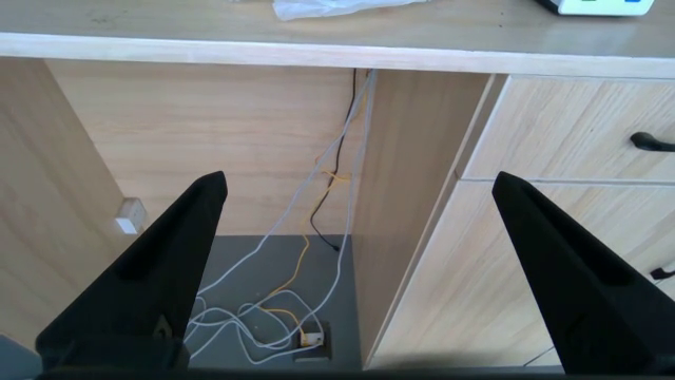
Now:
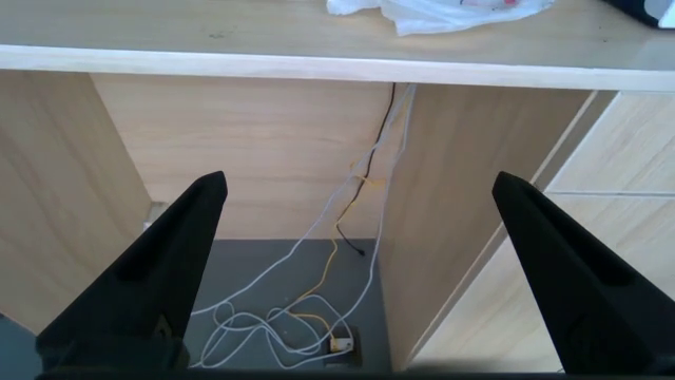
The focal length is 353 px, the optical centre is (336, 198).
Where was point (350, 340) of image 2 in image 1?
[321, 335]
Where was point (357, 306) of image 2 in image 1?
[328, 301]
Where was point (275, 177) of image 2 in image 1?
[245, 172]
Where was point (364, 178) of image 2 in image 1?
[332, 174]
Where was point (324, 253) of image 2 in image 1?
[296, 249]
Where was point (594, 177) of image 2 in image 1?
[507, 164]
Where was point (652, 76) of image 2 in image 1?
[535, 59]
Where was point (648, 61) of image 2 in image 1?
[534, 45]
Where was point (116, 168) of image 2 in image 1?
[80, 163]
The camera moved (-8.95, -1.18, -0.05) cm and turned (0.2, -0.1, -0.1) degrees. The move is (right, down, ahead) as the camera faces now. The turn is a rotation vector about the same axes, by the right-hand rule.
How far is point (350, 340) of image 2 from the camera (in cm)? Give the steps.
Same point in image 1: (321, 335)
Lens distortion: small
Corrected for the turn = (321, 335) rotated by (-0.2, 0.1, 0.1) degrees = (321, 336)
Parallax in x = 321 − 350 = -29 px
Pixels from centre = 321 − 336 = -15 px
Depth = (focal length × move right − pixels from centre × move ahead) ÷ parallax = (353 × (-8.95) − (-15) × (-0.05)) ÷ (-29) = (-3159.35 − 0.75) ÷ (-29) = -3160.1 ÷ (-29) = 109.0 cm
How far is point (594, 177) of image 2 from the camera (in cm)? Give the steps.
Same point in image 1: (507, 164)
Lens distortion: small
Corrected for the turn = (507, 164) rotated by (-0.2, 0.1, 0.1) degrees = (508, 166)
Parallax in x = 508 − 594 = -86 px
Pixels from centre = 508 − 336 = 172 px
Depth = (focal length × move right − pixels from centre × move ahead) ÷ parallax = (353 × (-8.95) − 172 × (-0.05)) ÷ (-86) = (-3159.35 − (-8.6)) ÷ (-86) = -3150.75 ÷ (-86) = 36.6 cm
